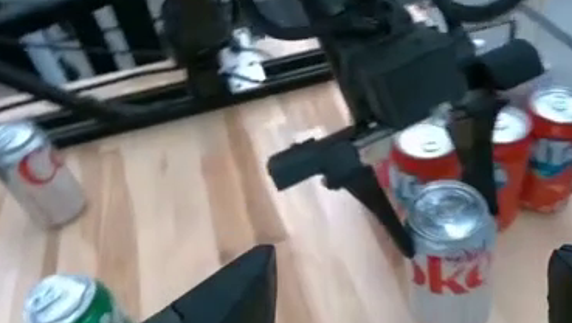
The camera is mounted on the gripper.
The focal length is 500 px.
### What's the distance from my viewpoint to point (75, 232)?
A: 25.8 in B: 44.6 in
A: 25.8 in

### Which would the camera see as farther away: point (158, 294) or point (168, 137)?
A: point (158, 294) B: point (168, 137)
B: point (168, 137)

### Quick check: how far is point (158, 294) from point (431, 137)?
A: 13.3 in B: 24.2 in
A: 13.3 in

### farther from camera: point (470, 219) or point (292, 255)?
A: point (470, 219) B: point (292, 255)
B: point (292, 255)

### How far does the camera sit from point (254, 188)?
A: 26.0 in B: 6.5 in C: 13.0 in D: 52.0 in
A: 26.0 in

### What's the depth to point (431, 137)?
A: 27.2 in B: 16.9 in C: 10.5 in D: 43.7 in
B: 16.9 in

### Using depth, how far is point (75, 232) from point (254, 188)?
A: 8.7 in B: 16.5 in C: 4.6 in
A: 8.7 in

